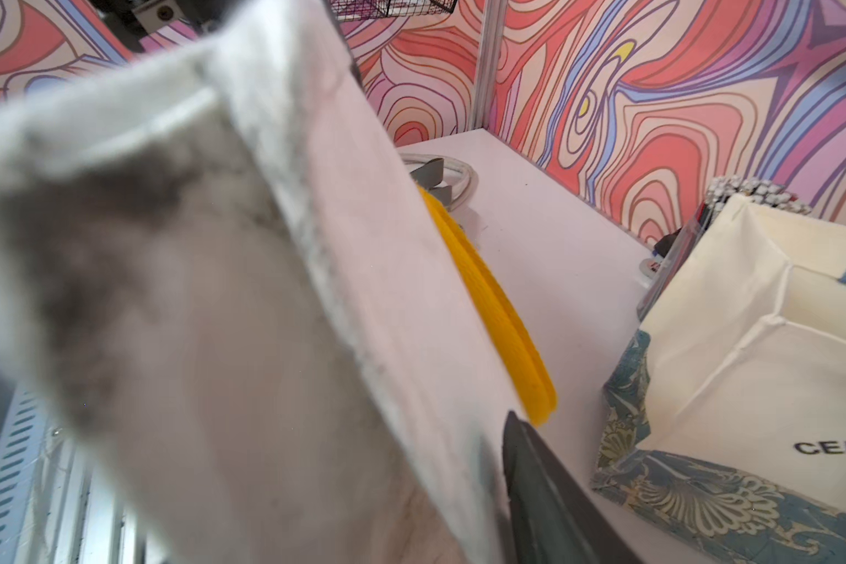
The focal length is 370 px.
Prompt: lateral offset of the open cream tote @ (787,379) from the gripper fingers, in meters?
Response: right 0.209

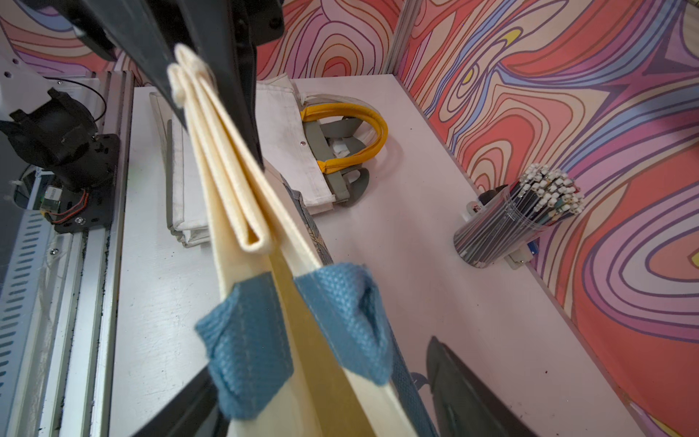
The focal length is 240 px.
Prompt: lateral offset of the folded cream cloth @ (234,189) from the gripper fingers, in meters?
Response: left 0.033

